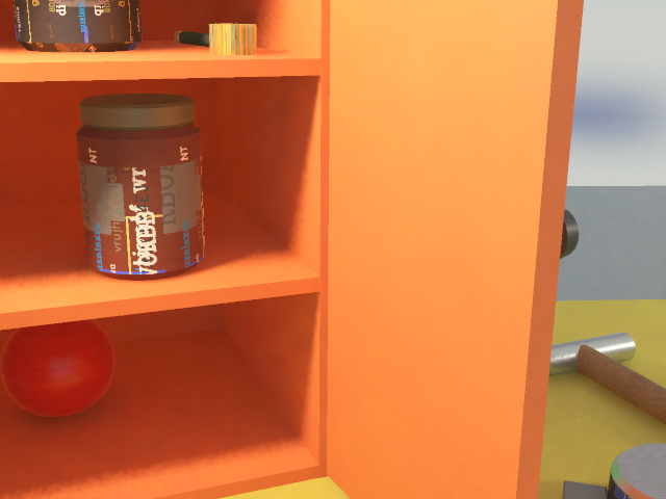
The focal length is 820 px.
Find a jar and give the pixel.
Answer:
(141, 185)

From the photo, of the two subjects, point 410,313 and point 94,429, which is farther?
point 94,429

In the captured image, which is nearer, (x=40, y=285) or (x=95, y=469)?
(x=40, y=285)

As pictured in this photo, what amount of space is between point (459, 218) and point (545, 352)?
7.6cm

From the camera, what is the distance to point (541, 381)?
375 mm

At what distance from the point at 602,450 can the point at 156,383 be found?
1.179ft

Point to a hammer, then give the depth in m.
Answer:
(609,371), 0.690 m

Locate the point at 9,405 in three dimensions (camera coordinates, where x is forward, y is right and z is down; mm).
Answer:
(647, -255, 124)

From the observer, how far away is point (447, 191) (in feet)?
1.320

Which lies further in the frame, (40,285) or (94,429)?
(94,429)

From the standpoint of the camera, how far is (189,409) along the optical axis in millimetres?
645

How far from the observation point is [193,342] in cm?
77.1

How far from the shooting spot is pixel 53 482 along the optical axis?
1.784 ft

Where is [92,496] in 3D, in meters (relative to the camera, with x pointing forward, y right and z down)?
(0.529, -0.156, 0.160)

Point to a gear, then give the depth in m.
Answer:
[232, 38], 0.509 m

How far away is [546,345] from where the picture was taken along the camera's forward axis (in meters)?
0.370

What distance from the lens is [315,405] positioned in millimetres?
561

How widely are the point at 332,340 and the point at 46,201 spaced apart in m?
0.322

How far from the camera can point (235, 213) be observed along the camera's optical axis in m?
0.686

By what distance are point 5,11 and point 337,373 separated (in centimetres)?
40.3
